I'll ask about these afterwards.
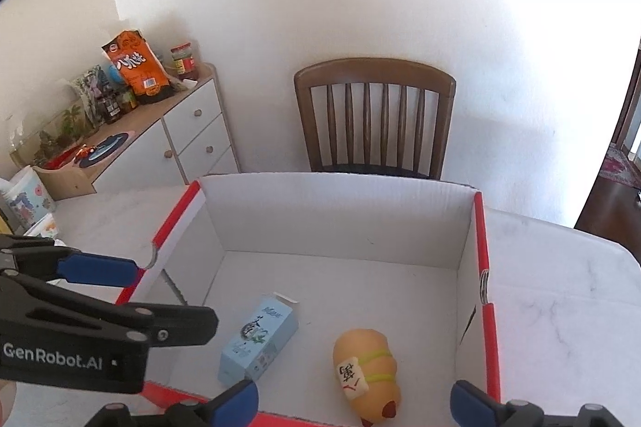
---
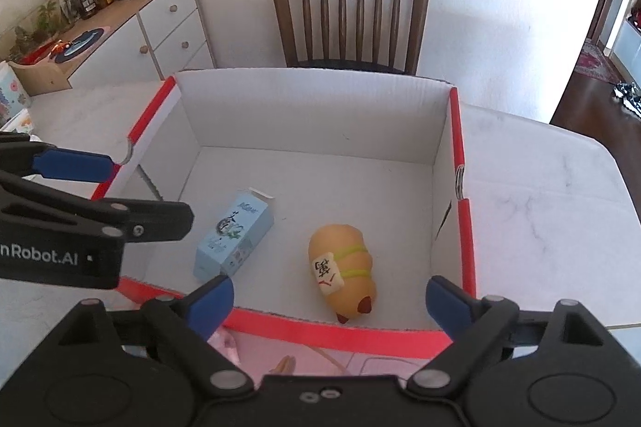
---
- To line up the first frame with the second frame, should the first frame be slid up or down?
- up
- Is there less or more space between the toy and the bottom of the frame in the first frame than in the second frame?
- less
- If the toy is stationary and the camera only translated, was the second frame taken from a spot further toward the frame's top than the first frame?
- no
